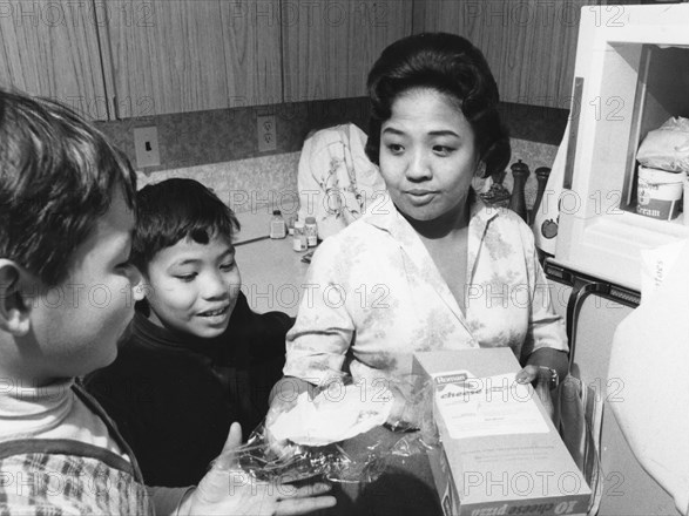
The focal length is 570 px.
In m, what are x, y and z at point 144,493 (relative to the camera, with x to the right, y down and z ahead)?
(-0.21, 0.24, 0.59)

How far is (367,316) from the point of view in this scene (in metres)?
0.98

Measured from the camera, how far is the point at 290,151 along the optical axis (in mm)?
2148

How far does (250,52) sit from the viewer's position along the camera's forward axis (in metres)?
1.57

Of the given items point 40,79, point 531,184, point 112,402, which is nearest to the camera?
point 112,402

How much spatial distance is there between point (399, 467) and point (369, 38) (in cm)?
143

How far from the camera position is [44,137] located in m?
0.44

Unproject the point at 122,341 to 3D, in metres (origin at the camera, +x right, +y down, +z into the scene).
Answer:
(-0.40, 0.15, 1.03)

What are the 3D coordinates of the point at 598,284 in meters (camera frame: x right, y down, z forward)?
(0.53, 0.06, 1.19)

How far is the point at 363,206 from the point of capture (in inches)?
74.1

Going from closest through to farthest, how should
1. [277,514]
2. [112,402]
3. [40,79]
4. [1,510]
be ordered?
[1,510], [277,514], [112,402], [40,79]

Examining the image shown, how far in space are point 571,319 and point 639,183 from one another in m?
0.32

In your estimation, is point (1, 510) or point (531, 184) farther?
point (531, 184)

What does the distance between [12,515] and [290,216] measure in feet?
5.60

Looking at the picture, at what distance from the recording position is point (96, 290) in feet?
1.64

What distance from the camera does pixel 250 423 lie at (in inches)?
44.0

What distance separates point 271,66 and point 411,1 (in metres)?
0.56

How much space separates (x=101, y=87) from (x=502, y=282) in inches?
39.7

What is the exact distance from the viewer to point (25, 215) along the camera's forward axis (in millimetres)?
431

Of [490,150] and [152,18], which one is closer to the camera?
[490,150]

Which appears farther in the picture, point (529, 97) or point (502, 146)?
point (529, 97)

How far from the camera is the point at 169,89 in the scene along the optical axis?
1.45 m

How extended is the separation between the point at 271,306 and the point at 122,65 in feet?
2.23
